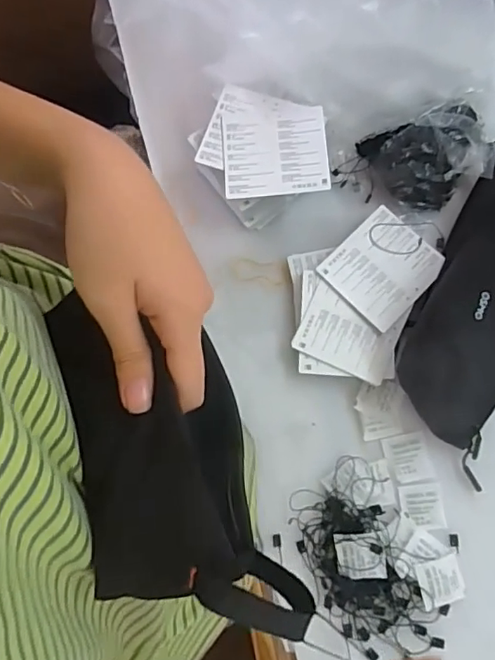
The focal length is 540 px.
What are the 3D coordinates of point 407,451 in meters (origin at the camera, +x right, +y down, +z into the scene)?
(0.152, 0.112, 0.526)

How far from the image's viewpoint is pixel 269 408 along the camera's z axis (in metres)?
0.54

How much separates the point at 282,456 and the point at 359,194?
0.919 ft

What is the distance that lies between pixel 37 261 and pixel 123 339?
13.8 cm

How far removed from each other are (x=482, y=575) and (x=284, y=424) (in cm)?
22.0

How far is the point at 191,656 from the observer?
17.86 inches

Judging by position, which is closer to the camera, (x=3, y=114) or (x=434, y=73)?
(x=3, y=114)

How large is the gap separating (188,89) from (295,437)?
1.307 ft

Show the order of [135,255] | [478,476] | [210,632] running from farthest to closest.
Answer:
[478,476] → [210,632] → [135,255]

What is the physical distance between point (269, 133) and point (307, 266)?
137 mm

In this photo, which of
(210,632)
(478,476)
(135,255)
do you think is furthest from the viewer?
(478,476)

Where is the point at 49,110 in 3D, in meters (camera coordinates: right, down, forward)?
(-0.100, -0.112, 0.269)

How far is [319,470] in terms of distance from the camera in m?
0.53

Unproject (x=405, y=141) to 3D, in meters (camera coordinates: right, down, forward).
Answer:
(0.153, -0.183, 0.504)

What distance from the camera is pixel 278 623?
24.4 cm

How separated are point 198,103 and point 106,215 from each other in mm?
401

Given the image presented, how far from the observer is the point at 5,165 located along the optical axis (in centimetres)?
29.6

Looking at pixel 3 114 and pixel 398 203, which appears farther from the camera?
pixel 398 203

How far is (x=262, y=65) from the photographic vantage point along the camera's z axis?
0.51m

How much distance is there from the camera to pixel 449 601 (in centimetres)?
50.5

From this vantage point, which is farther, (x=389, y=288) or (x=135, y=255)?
(x=389, y=288)

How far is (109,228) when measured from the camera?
0.25 metres

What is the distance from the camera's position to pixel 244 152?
51.6cm
